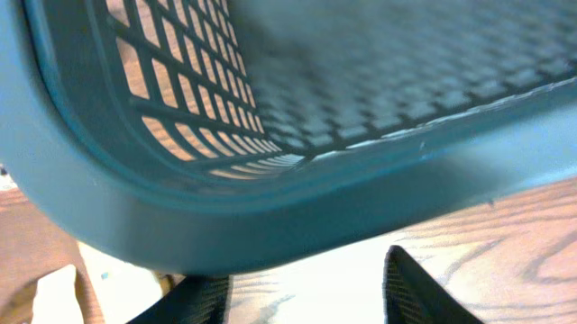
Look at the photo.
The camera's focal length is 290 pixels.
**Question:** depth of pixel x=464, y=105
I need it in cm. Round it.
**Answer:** 31 cm

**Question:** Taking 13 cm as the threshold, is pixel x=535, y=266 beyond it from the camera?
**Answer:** Yes

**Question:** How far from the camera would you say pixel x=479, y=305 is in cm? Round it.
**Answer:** 32 cm

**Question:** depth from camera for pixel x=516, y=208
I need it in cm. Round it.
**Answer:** 32 cm

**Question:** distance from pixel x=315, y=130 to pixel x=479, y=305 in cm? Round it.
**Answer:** 26 cm

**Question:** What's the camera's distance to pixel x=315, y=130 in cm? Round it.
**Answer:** 32 cm

